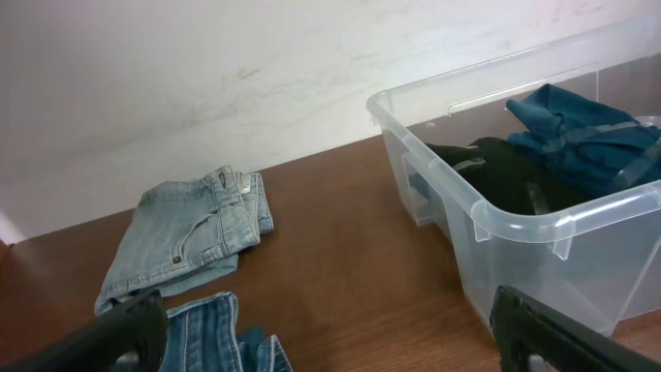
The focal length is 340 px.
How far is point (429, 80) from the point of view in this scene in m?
0.38

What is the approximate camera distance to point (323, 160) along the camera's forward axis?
60.1cm

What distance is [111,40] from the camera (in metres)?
0.51

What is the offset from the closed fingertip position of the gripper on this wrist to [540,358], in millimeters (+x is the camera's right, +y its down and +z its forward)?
(51, 7, -16)

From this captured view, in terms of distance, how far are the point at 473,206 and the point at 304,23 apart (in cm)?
46.4

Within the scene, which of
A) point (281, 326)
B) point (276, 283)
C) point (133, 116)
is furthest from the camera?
point (133, 116)

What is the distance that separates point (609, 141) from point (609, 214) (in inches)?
7.03

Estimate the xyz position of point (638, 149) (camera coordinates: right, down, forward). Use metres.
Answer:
(0.253, -0.031, 0.273)

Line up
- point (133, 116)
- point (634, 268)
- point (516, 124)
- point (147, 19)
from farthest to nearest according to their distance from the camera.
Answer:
point (133, 116) → point (147, 19) → point (516, 124) → point (634, 268)

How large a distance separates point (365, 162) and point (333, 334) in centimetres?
32.0

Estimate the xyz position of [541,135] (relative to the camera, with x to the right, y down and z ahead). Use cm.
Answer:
(21.8, -5.3, 34.5)

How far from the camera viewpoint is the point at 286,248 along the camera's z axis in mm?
411

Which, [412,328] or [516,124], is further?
[516,124]

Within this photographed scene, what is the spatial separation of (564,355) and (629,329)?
0.794 ft

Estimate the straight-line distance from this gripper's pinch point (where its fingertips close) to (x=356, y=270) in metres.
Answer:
0.26

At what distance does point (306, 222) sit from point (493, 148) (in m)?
0.24

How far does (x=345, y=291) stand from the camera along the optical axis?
32.9 cm

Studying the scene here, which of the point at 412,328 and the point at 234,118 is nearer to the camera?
the point at 412,328

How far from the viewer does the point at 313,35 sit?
1.788ft

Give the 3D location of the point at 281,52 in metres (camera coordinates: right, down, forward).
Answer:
(-0.082, -0.221, 0.550)

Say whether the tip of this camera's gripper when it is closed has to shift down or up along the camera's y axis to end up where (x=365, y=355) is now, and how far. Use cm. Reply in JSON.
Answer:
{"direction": "down", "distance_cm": 10.1}

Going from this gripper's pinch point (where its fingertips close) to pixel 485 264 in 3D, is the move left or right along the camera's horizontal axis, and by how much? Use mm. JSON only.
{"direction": "right", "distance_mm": 100}

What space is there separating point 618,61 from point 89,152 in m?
0.80

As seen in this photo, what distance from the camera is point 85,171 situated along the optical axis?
59.6 cm

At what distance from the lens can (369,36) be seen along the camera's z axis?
55.7cm

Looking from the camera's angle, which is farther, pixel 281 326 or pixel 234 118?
pixel 234 118

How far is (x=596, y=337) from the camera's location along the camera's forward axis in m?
0.07
